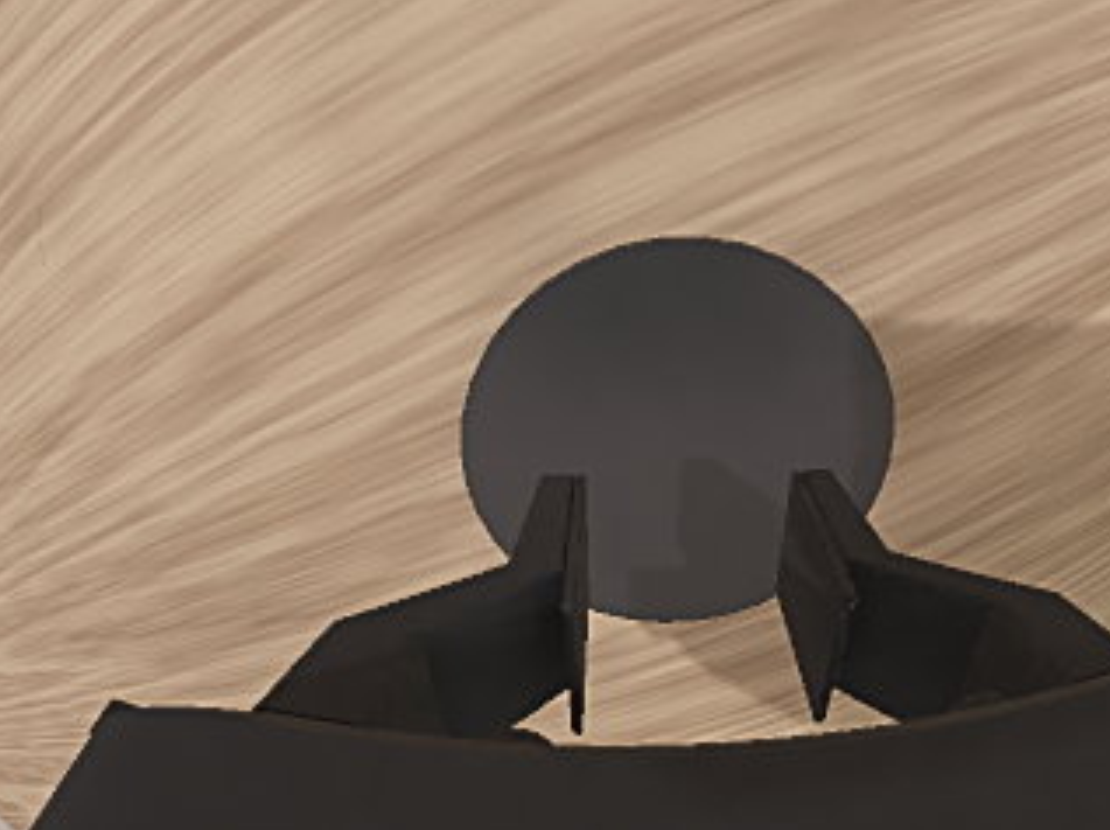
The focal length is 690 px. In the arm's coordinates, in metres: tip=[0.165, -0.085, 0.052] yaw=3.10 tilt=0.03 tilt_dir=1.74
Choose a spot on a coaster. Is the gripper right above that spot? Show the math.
Coaster: at (677, 418)
Going straight down, the gripper lands at: (667, 419)
Offset right in the image ~ 0.002 m
Offset up in the image ~ 0.000 m
Image right, in the arm's axes = (cos(yaw), sin(yaw)) = (cos(3.10), sin(3.10)) = (-0.999, 0.042)
Image up, in the arm's axes = (-sin(yaw), cos(yaw)) = (-0.042, -0.999)
Move = offset right * image right + offset up * image up = 0.002 * (-0.999, 0.042) + 0.000 * (-0.042, -0.999) = (-0.002, 0.000) m
Goal = tip + move = (0.165, -0.085) + (-0.002, 0.000) = (0.163, -0.085) m
Distance to move = sqrt((-0.002)**2 + 0.000**2) = 0.002 m
Lined up (within 0.02 m)? 0.002 < 0.02, so yes
